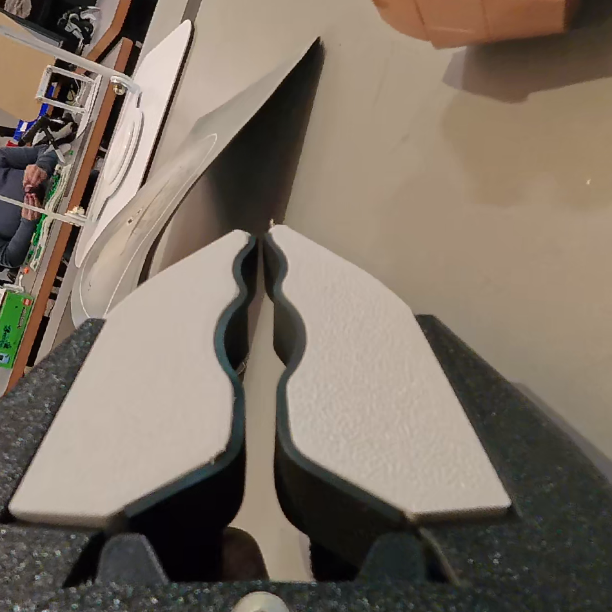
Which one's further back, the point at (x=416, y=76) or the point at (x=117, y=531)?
The point at (x=416, y=76) is farther.
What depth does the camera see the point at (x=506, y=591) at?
It's roughly 6.0 centimetres from the lens.
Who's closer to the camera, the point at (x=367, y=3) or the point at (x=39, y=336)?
The point at (x=367, y=3) is nearer.
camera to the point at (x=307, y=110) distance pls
Depth: 21.5 centimetres.
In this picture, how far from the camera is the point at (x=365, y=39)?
The point at (x=365, y=39) sits about 19.3 centimetres away.
